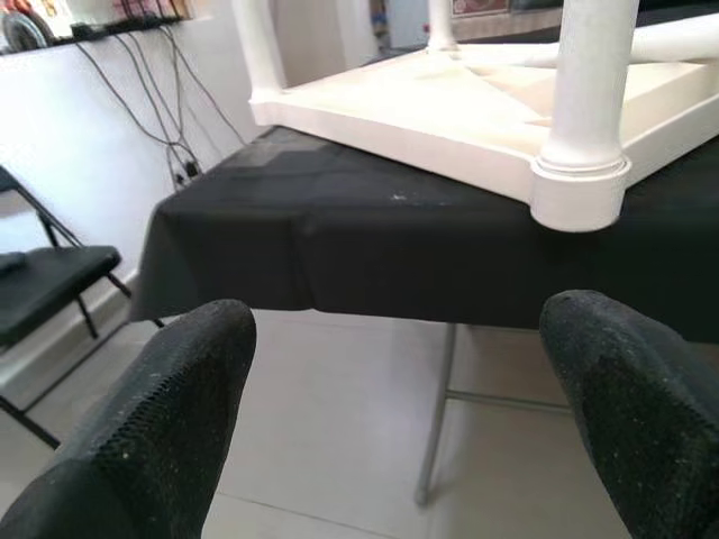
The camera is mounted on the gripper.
**In the actual world, the point at column 66, row 239 is how far from the point at column 230, row 201? Use meters. Format: JSON**
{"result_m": 1.144}

**In the actual world, the point at column 458, row 200 is how far from the point at column 217, row 428? Use meters. Format: JSON**
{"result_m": 0.283}

**In the actual world, the point at column 652, row 165 is how far from the point at column 258, row 75? Use meters. Format: JSON**
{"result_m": 0.490}

**Camera-to-point at column 66, row 239 range? Use meters. Format: JSON**
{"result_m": 1.290}

